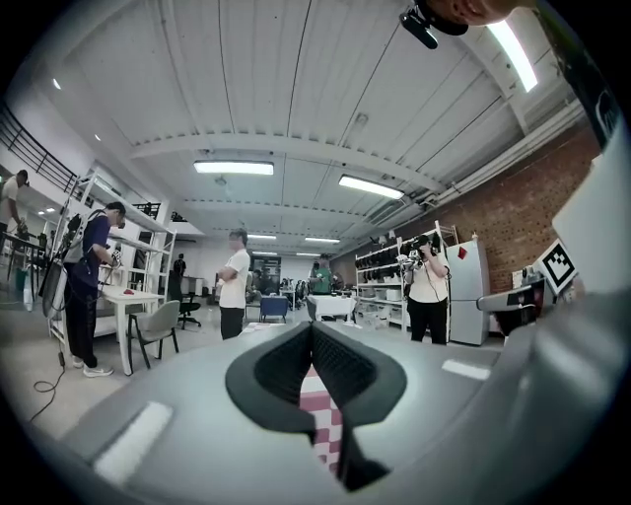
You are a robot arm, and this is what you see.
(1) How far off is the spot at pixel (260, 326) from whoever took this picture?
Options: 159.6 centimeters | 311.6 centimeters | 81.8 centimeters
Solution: 81.8 centimeters
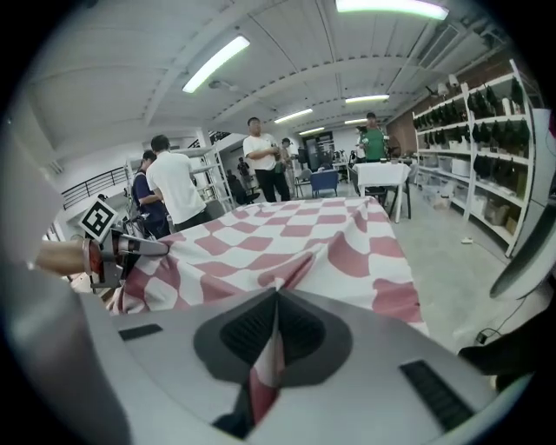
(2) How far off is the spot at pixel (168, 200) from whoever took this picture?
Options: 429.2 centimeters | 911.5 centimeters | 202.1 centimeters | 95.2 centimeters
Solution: 95.2 centimeters
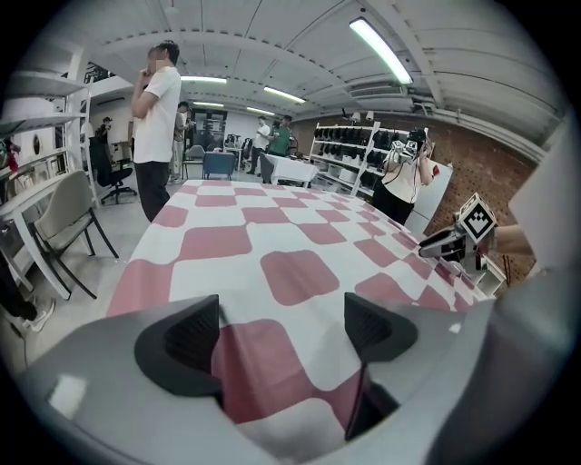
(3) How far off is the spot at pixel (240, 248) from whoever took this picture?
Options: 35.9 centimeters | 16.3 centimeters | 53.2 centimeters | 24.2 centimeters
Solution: 16.3 centimeters
